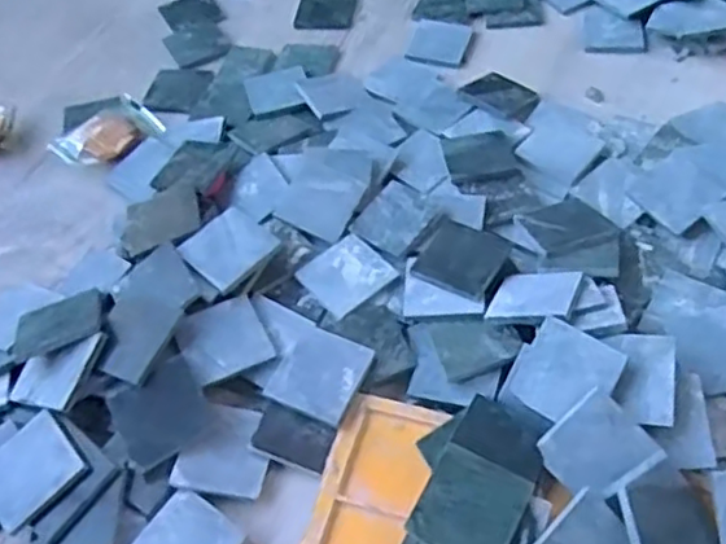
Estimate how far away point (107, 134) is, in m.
0.631
